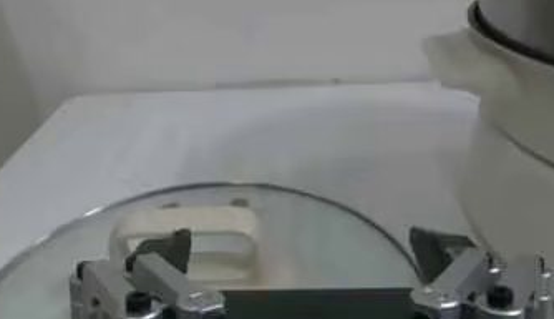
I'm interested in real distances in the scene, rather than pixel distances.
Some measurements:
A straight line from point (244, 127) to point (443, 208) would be 22.8cm long.
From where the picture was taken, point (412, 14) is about 61.8cm away.
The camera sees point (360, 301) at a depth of 17.6cm.
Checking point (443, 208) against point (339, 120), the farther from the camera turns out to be point (339, 120).
